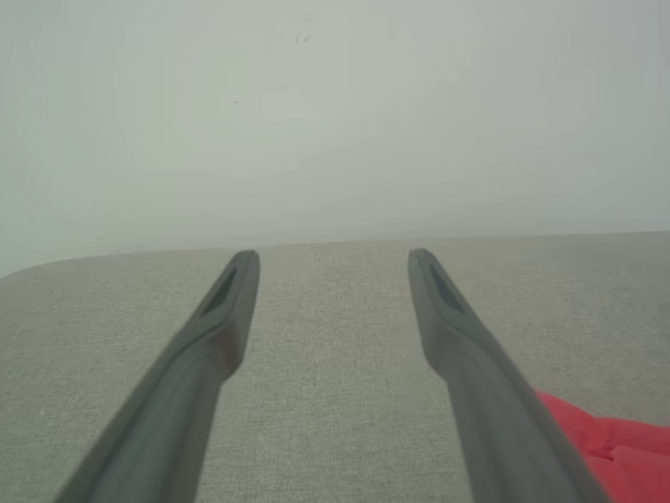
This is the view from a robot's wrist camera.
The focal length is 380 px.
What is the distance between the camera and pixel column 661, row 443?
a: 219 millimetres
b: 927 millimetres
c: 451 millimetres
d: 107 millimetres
a: 219 millimetres
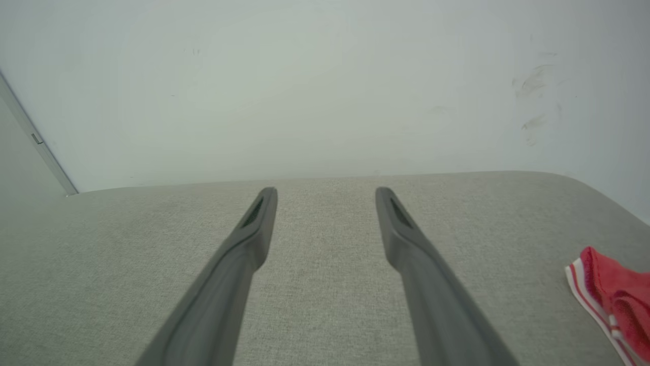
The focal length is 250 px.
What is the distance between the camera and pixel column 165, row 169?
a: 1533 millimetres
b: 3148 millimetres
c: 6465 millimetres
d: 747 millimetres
d: 747 millimetres
